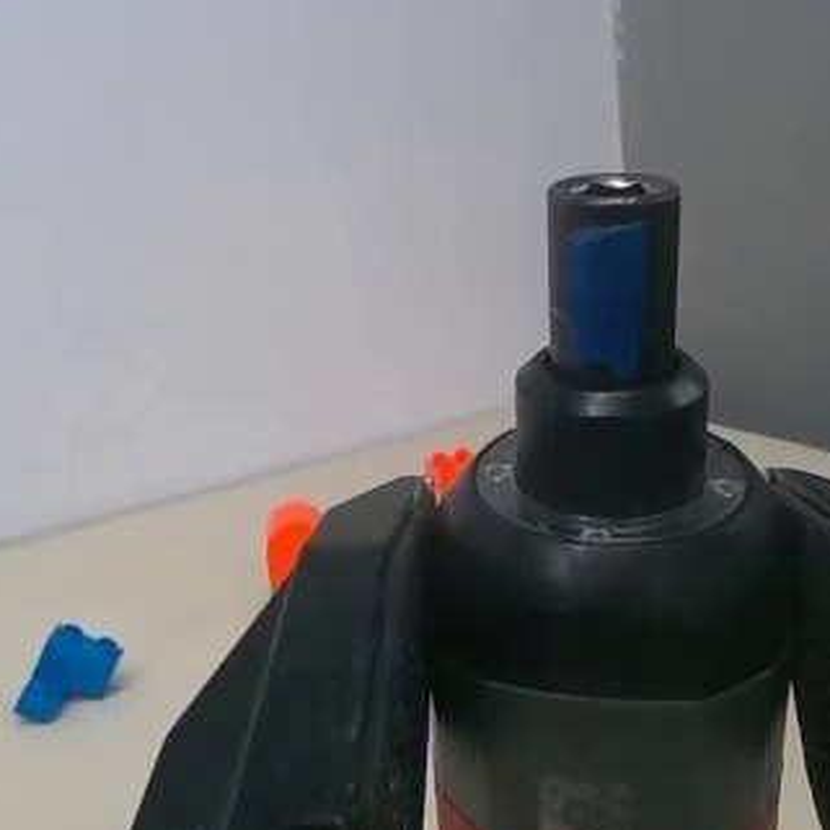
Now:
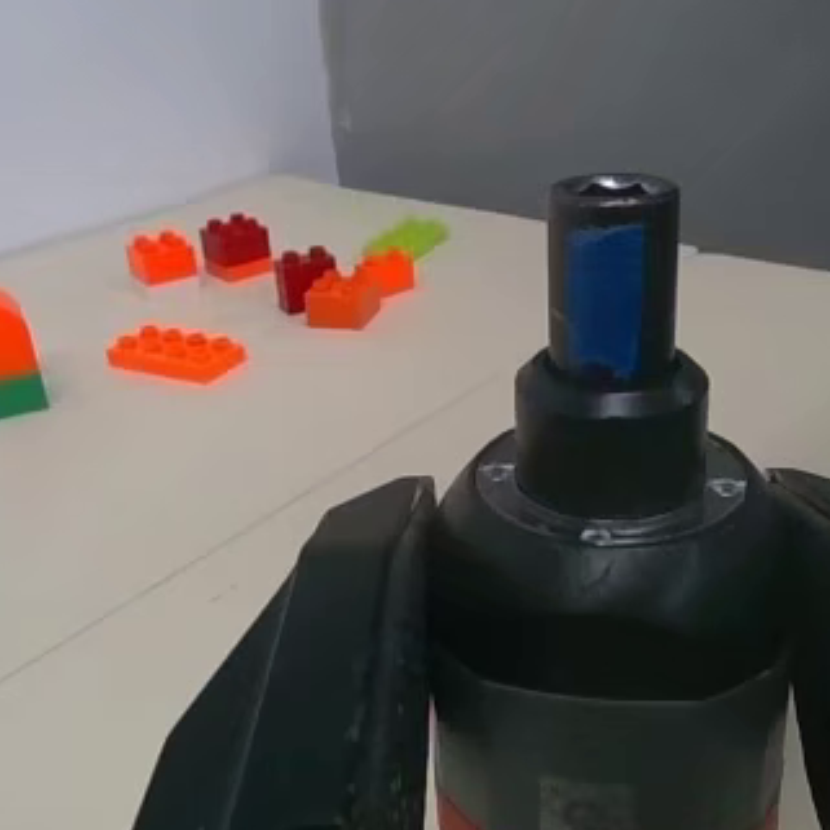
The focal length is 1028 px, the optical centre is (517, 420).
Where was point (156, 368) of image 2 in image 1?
hidden
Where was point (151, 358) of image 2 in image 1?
hidden
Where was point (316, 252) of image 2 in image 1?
hidden
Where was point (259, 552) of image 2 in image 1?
hidden
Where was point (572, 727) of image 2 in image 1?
on the gripper
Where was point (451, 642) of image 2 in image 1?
on the gripper
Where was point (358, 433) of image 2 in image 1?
hidden
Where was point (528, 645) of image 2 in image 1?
on the gripper
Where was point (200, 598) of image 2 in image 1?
out of view
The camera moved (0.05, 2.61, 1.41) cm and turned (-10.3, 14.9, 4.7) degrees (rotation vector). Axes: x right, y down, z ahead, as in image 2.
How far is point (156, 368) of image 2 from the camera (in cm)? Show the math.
Same point in image 1: hidden, so can't triangulate
Depth by eye ~ 48.6 cm
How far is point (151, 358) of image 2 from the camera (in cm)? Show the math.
Same point in image 1: hidden, so can't triangulate
Depth by eye ~ 48.7 cm
